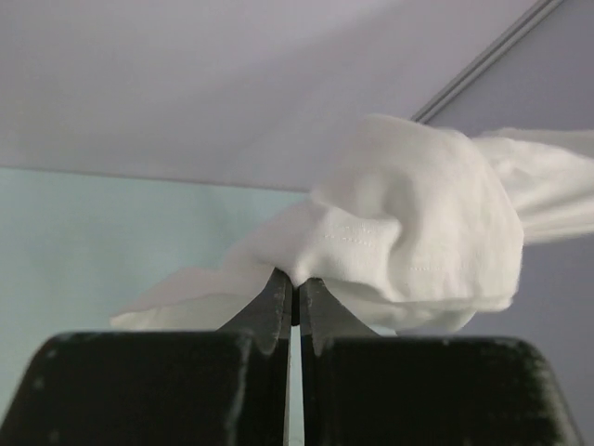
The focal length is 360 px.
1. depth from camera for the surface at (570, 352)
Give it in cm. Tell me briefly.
That's 68.3 centimetres.
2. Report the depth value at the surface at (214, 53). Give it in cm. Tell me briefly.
The camera is 54.7 centimetres from the surface at (214, 53).
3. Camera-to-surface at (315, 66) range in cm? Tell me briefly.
Roughly 65.0 centimetres from the viewpoint.
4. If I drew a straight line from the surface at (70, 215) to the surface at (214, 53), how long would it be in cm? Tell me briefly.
Estimated: 36.7 centimetres.
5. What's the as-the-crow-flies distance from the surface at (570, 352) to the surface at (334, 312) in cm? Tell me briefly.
Roughly 80.8 centimetres.
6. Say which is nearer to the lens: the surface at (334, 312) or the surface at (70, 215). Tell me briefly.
The surface at (334, 312) is in front.
